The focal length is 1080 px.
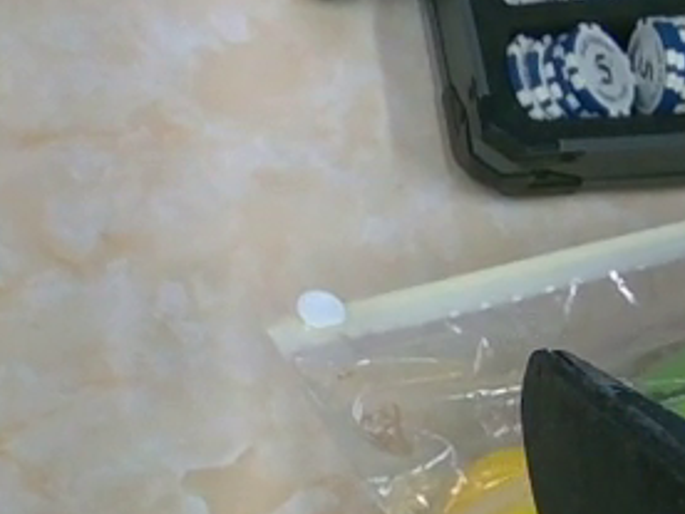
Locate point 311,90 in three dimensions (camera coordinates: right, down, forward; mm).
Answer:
(-15, -73, 470)

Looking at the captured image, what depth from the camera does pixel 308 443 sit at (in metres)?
0.415

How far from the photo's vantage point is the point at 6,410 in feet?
1.315

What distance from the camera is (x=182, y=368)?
0.418 meters

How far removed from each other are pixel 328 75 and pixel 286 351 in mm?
181

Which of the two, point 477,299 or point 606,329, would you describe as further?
point 606,329

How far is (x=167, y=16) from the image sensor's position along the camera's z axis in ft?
1.551

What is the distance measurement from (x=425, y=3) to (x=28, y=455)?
26.3 centimetres

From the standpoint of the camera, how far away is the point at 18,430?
39.9cm

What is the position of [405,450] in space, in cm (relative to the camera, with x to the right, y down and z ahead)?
(1.8, 5.9, 33.4)

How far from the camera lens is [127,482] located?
0.399 meters

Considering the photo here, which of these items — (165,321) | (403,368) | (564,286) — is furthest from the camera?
(165,321)

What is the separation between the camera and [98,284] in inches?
16.71

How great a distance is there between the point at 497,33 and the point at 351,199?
0.089m

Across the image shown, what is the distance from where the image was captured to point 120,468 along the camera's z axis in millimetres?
400

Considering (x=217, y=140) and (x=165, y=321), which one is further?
(x=217, y=140)

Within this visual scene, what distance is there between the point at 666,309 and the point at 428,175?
11.2cm

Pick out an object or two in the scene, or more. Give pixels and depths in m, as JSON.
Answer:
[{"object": "zipper", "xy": [621, 259], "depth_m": 0.396}]
